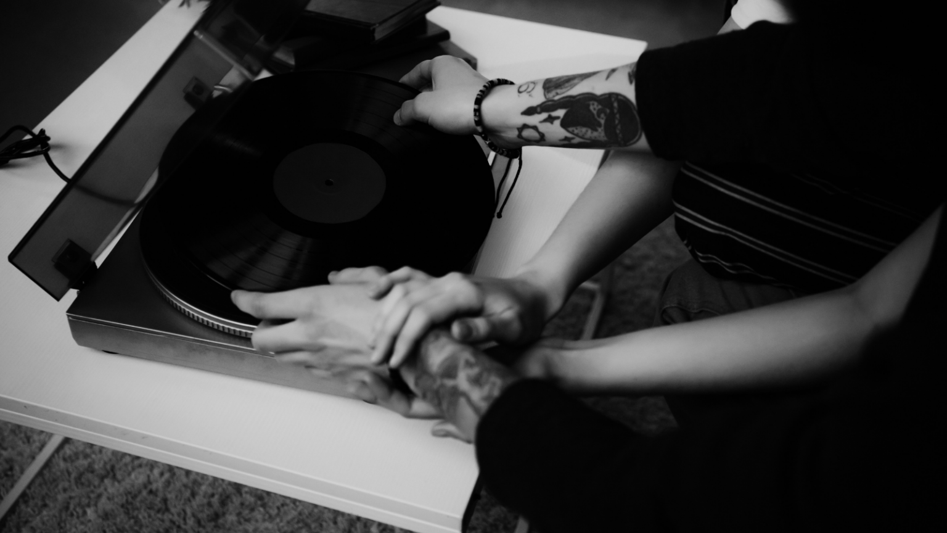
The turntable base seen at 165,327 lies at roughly 67.2 centimetres from the camera.
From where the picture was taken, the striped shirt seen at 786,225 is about 72.0 centimetres away.
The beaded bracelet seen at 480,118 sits 76.6 centimetres from the camera.
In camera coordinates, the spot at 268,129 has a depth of 76.0 centimetres.
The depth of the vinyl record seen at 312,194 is 72.7 centimetres.
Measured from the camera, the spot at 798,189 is 71.9 centimetres away.
